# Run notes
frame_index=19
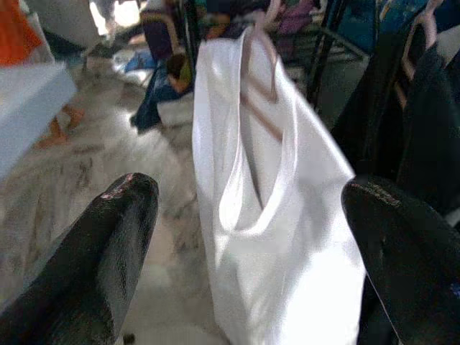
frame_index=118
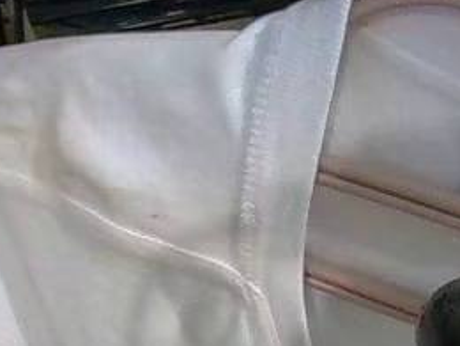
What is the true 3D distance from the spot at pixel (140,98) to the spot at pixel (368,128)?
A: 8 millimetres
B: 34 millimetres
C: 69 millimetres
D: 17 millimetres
C

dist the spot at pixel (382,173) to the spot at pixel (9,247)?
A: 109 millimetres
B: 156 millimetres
B

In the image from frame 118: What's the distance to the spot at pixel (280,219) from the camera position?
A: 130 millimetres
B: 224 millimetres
B

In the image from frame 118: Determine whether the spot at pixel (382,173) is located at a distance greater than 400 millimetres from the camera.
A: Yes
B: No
B

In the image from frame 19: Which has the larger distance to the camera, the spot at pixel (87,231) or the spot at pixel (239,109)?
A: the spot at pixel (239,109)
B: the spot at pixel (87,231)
A

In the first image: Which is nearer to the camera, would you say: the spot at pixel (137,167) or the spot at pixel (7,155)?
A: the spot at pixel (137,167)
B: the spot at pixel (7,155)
B

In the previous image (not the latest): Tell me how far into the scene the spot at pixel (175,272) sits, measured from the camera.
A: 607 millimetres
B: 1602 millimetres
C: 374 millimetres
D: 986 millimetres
D

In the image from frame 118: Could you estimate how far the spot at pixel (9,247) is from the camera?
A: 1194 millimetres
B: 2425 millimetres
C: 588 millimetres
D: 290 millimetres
D

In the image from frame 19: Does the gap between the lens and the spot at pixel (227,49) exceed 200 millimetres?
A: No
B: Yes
B

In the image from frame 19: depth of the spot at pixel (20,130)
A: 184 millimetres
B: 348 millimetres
B

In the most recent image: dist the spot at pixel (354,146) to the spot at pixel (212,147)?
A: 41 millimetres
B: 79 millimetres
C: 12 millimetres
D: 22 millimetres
A

